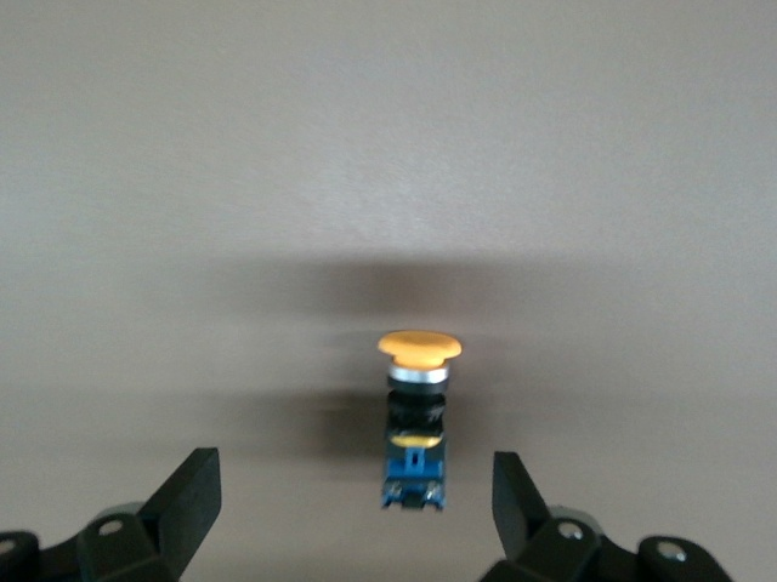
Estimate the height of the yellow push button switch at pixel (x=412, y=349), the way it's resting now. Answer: It stands 3.0 centimetres high.
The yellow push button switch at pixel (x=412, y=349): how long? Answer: 3.7 centimetres, roughly.
